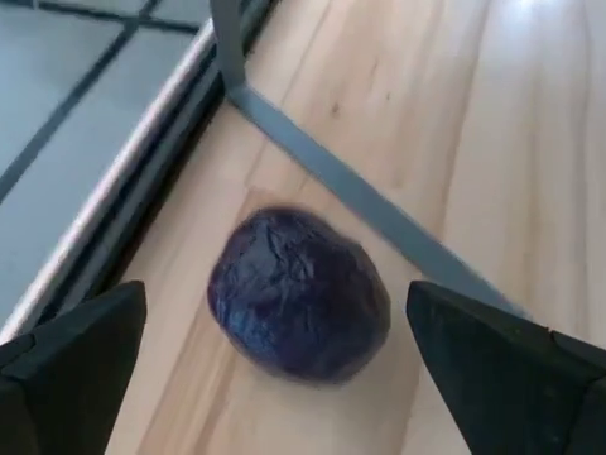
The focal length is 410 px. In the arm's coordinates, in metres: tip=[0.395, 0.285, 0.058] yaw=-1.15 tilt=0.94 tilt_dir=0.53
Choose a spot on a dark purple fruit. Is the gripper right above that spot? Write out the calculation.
Dark purple fruit: pixel (299, 293)
Spot straight below the gripper: (283, 317)
Error right in the image ≈ 0.005 m
Error up in the image ≈ 0.006 m
Image right, in the arm's axes = (cos(yaw), sin(yaw)) = (cos(-1.15), sin(-1.15)) = (0.408, -0.913)
Image up, in the arm's axes = (-sin(yaw), cos(yaw)) = (0.913, 0.408)
Move = error right × image right + error up × image up = 0.005 × (0.408, -0.913) + 0.006 × (0.913, 0.408) = (0.008, -0.002) m
Target = tip + move = (0.395, 0.285) + (0.008, -0.002) = (0.403, 0.283) m
Length of the move = √(0.008² + (-0.002)²) = 0.008 m
Lined up (within 0.02 m)? 0.008 < 0.02, so yes
